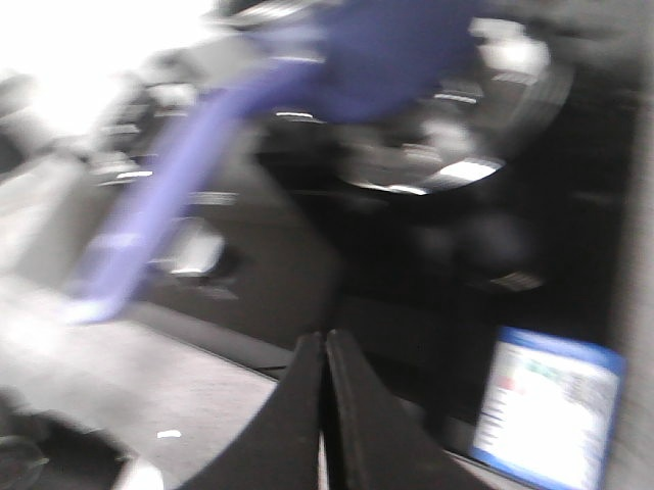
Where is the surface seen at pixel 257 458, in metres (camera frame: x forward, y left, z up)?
(0.068, 0.009, -0.030)

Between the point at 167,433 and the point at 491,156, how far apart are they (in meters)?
0.31

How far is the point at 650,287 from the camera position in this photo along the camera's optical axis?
259 mm

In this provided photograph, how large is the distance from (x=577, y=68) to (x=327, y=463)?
35.3 cm

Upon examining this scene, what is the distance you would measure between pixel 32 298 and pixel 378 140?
0.49 metres

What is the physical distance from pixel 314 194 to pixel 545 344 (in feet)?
0.77

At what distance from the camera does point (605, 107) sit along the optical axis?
0.33 m

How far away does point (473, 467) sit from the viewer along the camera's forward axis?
256 millimetres

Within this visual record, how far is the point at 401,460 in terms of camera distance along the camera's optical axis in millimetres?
66

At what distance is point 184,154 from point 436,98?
0.643 feet

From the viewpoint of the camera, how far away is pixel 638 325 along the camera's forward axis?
0.829 feet

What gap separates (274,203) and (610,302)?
0.29 metres

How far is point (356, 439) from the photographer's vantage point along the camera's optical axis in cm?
7.2

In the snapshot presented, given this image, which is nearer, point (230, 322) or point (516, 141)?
point (516, 141)

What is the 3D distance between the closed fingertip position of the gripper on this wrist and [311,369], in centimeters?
2.4

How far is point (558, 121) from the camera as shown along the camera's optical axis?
340 millimetres

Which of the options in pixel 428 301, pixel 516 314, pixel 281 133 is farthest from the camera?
pixel 281 133

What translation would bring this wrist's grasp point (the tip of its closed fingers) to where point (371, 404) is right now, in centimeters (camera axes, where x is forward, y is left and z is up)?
(-3.5, -0.5, 0.4)

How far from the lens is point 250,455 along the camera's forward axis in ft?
0.23

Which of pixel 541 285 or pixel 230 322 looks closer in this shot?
pixel 541 285

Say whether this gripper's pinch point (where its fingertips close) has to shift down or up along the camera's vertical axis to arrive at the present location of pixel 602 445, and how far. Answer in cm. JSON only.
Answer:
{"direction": "down", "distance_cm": 6.6}

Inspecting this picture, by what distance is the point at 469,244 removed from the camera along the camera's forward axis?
0.33 metres

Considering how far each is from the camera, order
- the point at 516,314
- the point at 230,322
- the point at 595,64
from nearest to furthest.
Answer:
the point at 516,314
the point at 595,64
the point at 230,322

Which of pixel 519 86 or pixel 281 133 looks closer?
pixel 519 86

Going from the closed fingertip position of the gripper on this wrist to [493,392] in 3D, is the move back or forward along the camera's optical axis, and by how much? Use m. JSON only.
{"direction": "forward", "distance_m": 0.155}

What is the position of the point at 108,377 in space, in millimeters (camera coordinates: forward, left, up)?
(463, 196, -132)

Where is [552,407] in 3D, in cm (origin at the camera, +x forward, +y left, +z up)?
(25.2, -11.3, -8.7)
